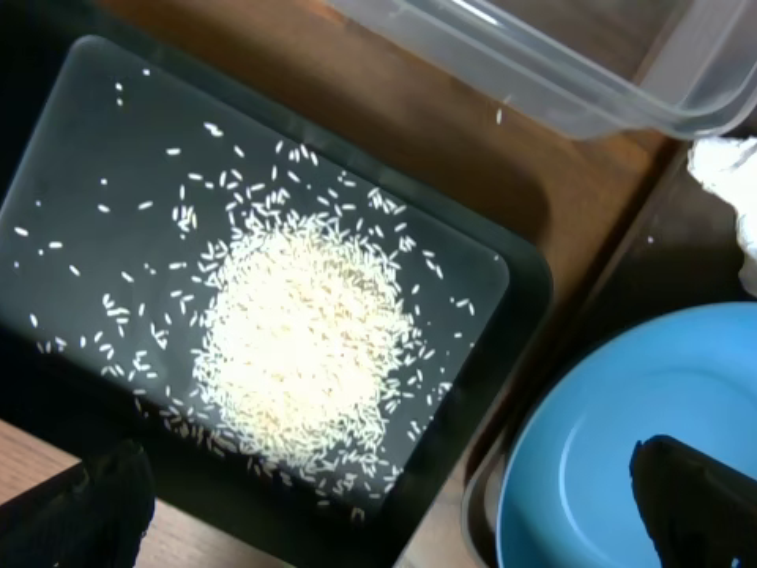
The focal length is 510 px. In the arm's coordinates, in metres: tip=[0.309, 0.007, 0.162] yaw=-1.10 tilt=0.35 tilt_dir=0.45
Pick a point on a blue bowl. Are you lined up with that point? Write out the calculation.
Blue bowl: pixel (751, 379)
Where the gripper would land: (384, 314)
Offset right in the image ≈ 0.186 m
Offset up in the image ≈ -0.030 m
Image right, in the arm's axes = (cos(yaw), sin(yaw)) = (cos(-1.10), sin(-1.10)) = (0.454, -0.891)
Image up, in the arm's axes = (-sin(yaw), cos(yaw)) = (0.891, 0.454)
Move = offset right × image right + offset up × image up = 0.186 × (0.454, -0.891) + (-0.030) × (0.891, 0.454) = (0.058, -0.179) m
New position = tip + move = (0.309, 0.007) + (0.058, -0.179) = (0.367, -0.172) m
Length of the move = √(0.058² + (-0.179)²) = 0.188 m
Lined up (within 0.02 m)? 0.188 ≥ 0.02, so no
